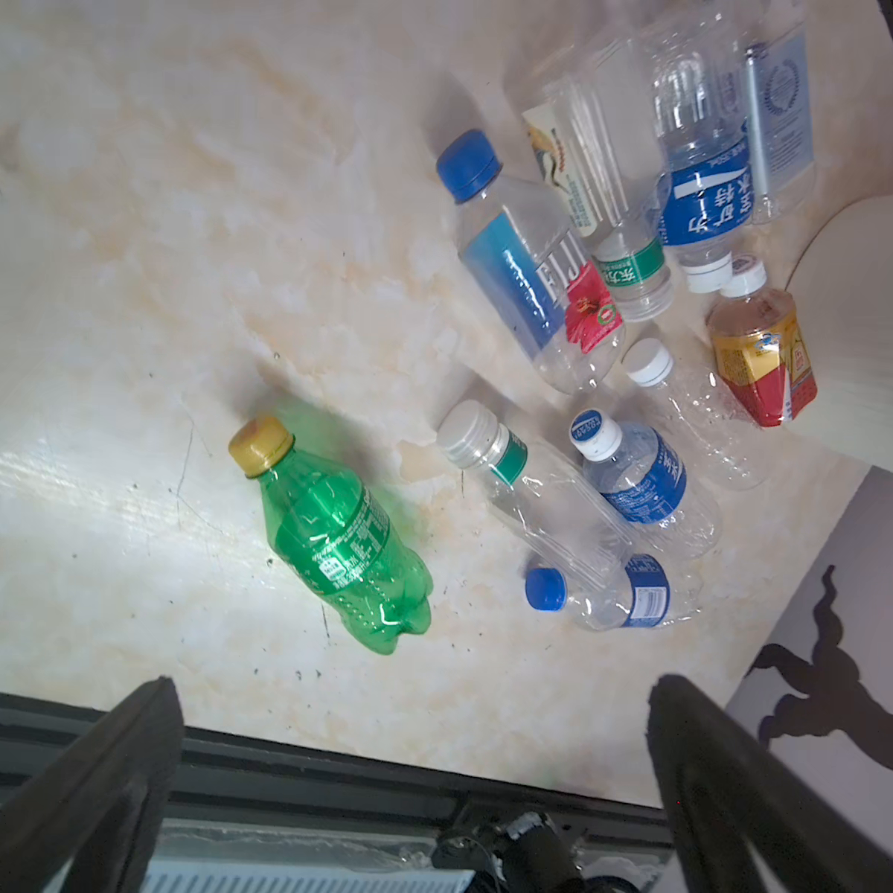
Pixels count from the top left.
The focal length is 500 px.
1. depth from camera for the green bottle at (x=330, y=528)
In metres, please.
Looks like 0.267 m.
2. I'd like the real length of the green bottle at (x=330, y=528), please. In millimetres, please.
That's around 153 mm.
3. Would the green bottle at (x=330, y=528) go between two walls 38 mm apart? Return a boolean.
False
